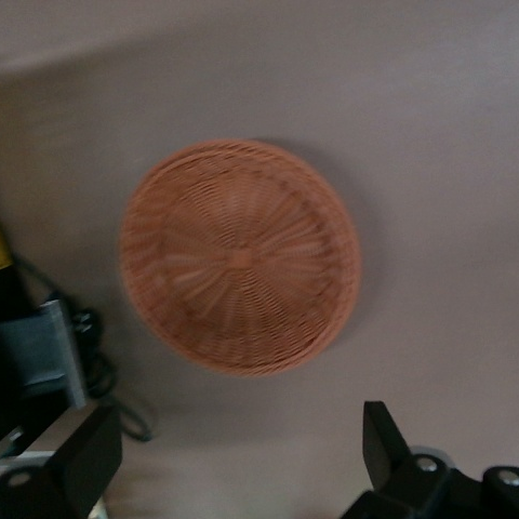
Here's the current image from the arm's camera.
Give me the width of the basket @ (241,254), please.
11.4 in.
